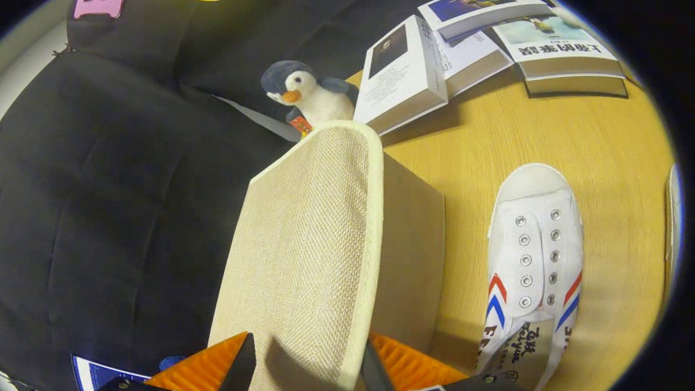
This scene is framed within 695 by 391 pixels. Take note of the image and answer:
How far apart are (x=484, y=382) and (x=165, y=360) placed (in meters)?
1.123

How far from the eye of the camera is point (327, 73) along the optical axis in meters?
0.715

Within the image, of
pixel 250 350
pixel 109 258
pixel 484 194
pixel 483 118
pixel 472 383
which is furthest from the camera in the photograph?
pixel 109 258

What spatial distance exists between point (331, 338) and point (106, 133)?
1.085 m

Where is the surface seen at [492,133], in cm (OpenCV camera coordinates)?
(17.9, -9.2, 27.6)

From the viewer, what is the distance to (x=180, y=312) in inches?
28.27

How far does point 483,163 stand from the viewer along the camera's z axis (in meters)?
0.272

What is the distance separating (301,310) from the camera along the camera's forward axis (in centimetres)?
12.7

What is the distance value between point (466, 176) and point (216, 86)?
971mm

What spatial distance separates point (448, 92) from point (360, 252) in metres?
0.296

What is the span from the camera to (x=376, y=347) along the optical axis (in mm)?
107

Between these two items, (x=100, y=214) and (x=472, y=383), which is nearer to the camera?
(x=472, y=383)

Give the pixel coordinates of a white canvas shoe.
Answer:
(533, 267)

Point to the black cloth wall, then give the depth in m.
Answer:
(106, 236), 0.597 m

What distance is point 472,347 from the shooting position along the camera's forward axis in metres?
0.177

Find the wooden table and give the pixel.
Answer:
(581,132)

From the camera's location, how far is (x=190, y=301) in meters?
0.752

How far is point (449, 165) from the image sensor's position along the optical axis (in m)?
0.310

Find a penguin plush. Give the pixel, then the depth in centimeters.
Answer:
(308, 93), 43.4 centimeters

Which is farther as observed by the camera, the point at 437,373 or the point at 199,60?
the point at 199,60

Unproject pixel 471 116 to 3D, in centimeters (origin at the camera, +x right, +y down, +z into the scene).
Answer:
(17.1, -12.7, 31.3)
